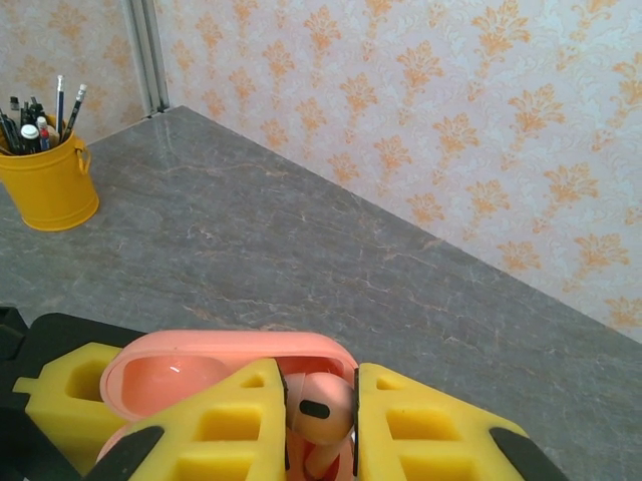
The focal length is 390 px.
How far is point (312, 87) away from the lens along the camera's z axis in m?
0.57

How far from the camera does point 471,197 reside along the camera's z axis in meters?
0.53

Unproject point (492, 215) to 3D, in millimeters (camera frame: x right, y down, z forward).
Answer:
(223, -28, 522)

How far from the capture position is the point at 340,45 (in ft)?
1.69

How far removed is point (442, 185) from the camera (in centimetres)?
54.1

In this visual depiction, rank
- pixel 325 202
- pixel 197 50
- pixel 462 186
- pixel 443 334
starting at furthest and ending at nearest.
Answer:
pixel 197 50 > pixel 325 202 > pixel 462 186 > pixel 443 334

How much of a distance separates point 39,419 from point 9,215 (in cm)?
55.9

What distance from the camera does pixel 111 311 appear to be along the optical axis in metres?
0.44

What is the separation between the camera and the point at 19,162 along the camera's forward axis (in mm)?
429

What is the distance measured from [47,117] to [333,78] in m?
0.37

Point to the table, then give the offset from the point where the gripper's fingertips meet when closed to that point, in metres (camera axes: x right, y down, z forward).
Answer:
[300,250], offset (-0.034, -0.018, 0.444)

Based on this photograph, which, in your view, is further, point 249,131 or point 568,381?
point 249,131

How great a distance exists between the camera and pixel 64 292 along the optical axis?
0.45m

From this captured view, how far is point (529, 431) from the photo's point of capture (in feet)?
1.31

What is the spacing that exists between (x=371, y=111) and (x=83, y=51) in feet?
1.61

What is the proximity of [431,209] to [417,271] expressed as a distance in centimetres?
9.7

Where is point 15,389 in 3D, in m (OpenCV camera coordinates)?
(-0.071, 0.035, 0.089)

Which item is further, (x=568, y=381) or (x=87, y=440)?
(x=568, y=381)
